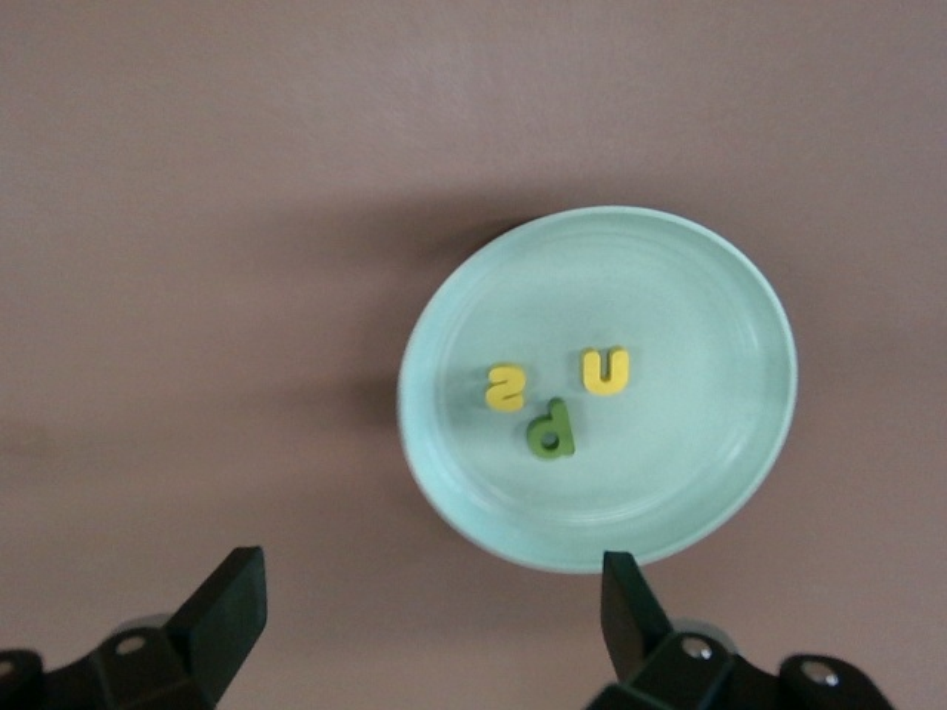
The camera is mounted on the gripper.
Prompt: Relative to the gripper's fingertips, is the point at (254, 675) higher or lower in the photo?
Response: Lower.

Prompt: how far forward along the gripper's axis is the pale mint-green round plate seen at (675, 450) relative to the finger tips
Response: 149 millimeters.

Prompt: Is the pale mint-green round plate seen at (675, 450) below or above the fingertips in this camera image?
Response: Above.

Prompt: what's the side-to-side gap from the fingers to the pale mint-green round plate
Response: Right by 121 millimeters.

